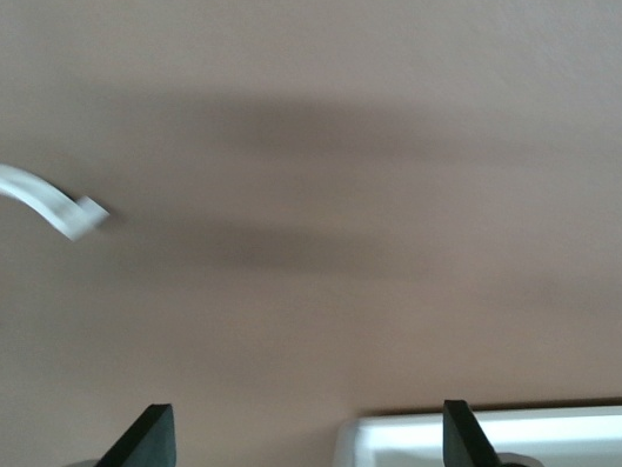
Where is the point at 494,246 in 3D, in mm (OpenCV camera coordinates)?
(136, 10, 329)

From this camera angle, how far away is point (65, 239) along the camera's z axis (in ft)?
1.26

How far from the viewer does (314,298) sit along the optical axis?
0.37 metres

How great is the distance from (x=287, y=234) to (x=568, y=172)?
206mm

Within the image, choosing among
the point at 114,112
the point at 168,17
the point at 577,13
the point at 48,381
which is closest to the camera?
the point at 577,13

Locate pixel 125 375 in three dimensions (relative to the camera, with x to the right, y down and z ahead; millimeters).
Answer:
(-169, 130, 423)

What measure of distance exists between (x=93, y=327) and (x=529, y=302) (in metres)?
0.37

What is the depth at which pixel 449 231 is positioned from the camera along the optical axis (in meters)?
0.33

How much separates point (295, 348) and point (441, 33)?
10.41 inches

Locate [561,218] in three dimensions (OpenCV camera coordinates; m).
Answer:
(0.179, -0.011, 0.314)

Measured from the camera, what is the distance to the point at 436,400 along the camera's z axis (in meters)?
0.38

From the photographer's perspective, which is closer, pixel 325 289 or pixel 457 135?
pixel 457 135

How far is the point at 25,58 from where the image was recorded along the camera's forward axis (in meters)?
0.34

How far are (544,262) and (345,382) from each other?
0.19 metres

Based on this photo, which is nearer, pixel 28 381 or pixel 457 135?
pixel 457 135

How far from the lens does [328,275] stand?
14.10 inches

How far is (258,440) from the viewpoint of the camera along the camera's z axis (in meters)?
0.43

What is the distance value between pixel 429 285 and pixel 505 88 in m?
0.15

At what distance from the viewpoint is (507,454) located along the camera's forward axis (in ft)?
1.17

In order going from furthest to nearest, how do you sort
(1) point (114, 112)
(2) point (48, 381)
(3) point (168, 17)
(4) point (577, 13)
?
(2) point (48, 381) > (1) point (114, 112) > (3) point (168, 17) > (4) point (577, 13)

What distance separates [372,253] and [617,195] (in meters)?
0.18

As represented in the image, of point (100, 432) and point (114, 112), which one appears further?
point (100, 432)

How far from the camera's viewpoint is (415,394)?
382mm
